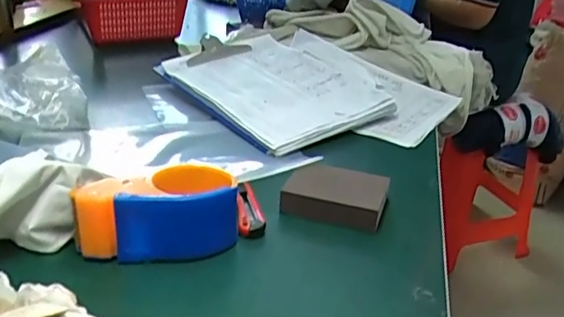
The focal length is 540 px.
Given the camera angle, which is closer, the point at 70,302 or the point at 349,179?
the point at 70,302

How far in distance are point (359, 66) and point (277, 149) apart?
29.5 centimetres

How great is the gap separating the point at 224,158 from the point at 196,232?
0.201 metres

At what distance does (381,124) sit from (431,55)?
0.850 feet

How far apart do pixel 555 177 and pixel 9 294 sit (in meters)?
2.253

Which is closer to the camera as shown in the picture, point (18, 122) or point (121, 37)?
point (18, 122)

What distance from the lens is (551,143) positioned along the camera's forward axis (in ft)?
5.637

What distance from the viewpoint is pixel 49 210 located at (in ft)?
1.468

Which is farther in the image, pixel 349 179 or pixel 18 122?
pixel 18 122

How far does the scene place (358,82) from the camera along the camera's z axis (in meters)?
0.805

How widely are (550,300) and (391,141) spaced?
1.317 m

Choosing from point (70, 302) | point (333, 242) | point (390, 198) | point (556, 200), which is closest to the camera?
point (70, 302)

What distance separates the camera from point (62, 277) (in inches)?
17.68

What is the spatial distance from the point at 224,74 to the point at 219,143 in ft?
0.566

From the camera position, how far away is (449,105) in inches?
32.65

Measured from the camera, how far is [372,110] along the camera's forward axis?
2.401ft

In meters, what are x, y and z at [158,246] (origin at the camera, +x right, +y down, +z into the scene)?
(-0.104, 0.074, 0.450)

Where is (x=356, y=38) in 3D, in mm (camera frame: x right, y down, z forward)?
(124, -201, 899)

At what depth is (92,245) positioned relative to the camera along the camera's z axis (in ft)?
1.476

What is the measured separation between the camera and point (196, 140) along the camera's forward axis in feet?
2.219

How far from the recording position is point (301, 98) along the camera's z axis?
0.761m

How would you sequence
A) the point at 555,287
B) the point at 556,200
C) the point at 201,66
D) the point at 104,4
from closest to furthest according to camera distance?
the point at 201,66 → the point at 104,4 → the point at 555,287 → the point at 556,200

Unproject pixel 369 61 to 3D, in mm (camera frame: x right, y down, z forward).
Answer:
(147, -164, 902)
